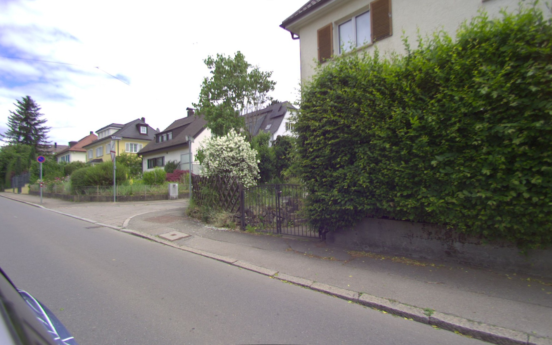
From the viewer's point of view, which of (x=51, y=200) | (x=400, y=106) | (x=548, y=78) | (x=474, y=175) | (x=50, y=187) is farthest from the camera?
(x=50, y=187)

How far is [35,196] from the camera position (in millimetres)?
26768

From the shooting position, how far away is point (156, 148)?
33.4 metres

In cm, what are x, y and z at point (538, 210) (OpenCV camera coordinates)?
(333, 47, 357)

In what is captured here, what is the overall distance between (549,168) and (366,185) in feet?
7.19

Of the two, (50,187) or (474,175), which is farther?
(50,187)

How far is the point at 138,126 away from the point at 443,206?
153ft

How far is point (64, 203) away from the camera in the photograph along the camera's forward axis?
20.4m

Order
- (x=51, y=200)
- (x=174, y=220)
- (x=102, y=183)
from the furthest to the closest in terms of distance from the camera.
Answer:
(x=51, y=200), (x=102, y=183), (x=174, y=220)

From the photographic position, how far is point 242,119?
12465mm

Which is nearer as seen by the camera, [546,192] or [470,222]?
[546,192]

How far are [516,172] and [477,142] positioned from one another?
1.82ft

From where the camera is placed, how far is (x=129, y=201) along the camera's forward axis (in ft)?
60.2

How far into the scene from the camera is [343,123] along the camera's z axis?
513 centimetres

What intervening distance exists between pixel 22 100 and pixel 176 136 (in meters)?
53.3

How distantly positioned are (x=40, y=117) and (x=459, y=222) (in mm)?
80697

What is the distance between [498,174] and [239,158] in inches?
235

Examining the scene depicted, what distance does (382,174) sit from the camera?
15.6 ft

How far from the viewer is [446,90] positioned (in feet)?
14.0

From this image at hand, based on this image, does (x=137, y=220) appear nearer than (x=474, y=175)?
No

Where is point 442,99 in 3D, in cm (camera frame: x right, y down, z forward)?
(251, -102, 422)

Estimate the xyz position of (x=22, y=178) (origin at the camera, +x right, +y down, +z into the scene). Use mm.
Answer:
(-28133, 814, 32362)

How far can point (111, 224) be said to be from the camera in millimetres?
10505
